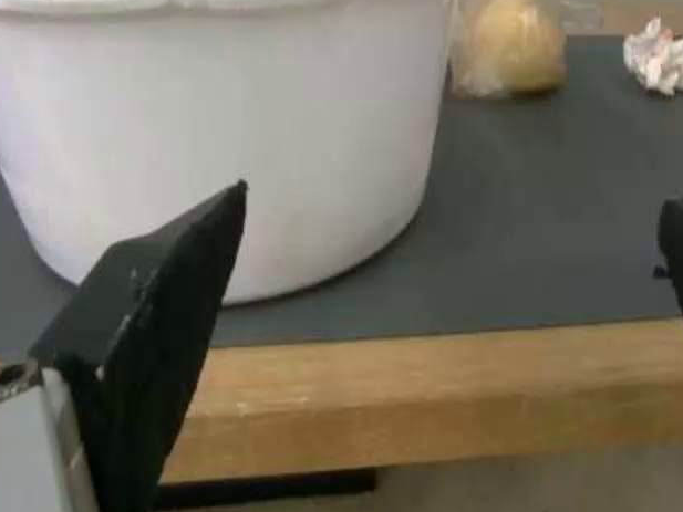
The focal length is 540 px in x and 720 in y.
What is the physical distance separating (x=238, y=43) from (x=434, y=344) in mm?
104

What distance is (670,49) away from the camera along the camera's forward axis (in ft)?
1.264

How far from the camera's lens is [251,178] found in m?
0.188

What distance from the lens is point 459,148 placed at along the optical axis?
325 mm

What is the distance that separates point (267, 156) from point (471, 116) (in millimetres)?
216

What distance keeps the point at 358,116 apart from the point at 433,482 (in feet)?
3.415

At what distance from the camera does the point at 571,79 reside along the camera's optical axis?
0.424 meters

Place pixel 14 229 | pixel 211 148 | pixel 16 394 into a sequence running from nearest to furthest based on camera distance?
pixel 16 394 < pixel 211 148 < pixel 14 229

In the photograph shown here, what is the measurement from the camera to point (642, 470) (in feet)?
3.652

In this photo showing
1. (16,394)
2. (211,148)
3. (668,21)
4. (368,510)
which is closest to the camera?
(16,394)

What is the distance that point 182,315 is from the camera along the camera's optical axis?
10.3 centimetres

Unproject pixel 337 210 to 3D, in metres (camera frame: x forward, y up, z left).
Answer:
(0.208, 0.013, 0.001)

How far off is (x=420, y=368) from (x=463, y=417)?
0.77 inches

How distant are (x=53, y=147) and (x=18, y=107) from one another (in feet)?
0.045

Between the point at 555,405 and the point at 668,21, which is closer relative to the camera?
the point at 555,405

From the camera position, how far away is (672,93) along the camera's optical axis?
1.260 ft

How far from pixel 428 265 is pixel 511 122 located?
0.526ft

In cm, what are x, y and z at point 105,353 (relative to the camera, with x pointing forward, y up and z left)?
(8.3, -1.0, 3.4)

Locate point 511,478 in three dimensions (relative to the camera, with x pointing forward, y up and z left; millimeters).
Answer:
(1129, -357, -365)

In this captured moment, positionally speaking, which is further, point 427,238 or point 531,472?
point 531,472

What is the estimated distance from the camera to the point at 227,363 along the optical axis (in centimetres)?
19.7

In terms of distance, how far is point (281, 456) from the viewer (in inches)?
7.50

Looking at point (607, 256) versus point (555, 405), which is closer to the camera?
point (555, 405)
